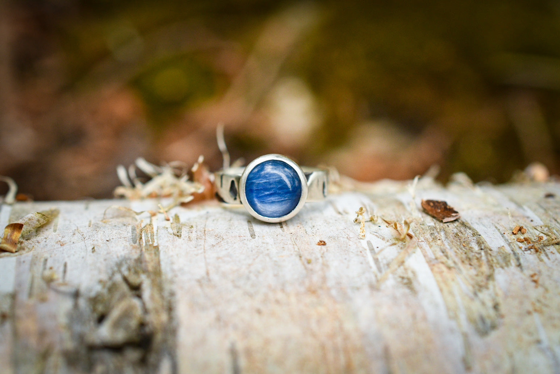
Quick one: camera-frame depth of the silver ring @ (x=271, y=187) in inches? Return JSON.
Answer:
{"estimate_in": 3}
